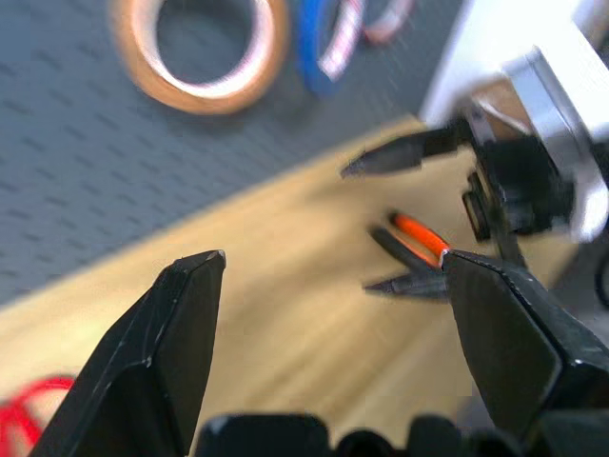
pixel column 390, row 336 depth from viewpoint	318 mm
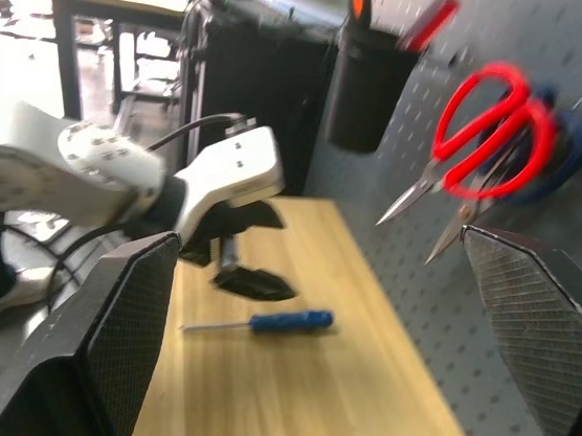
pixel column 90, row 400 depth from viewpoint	63 mm
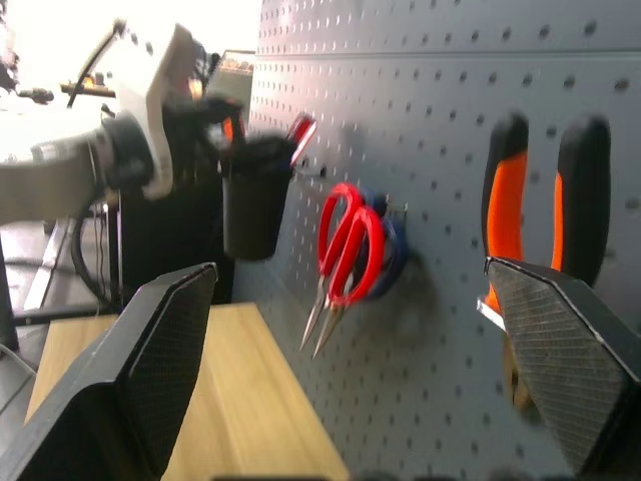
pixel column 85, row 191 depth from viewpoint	226 mm
